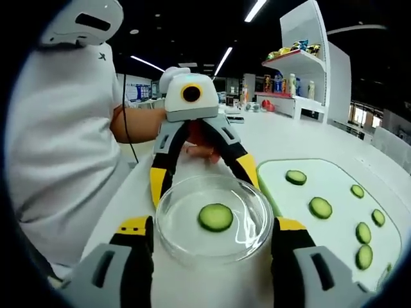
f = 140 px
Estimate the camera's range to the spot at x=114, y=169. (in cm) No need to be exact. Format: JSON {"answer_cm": 18}
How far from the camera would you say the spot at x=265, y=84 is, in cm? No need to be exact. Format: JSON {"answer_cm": 122}
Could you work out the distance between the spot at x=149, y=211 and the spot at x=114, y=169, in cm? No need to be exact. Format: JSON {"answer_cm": 11}
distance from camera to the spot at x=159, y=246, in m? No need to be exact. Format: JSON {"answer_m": 0.09}
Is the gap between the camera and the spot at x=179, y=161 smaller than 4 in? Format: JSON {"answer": false}
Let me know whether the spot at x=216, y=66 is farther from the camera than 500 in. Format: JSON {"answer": false}
